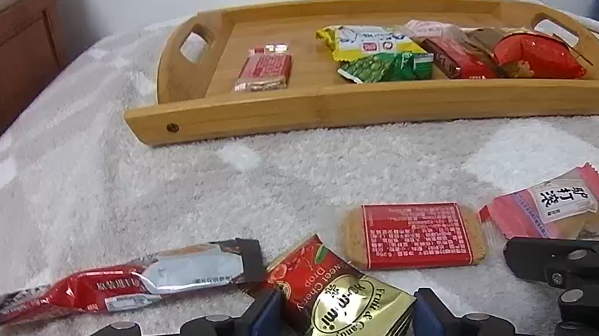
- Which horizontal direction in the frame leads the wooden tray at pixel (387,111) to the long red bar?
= left
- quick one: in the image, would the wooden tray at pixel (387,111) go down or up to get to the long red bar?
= down
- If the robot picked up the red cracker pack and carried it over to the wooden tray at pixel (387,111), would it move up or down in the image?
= up
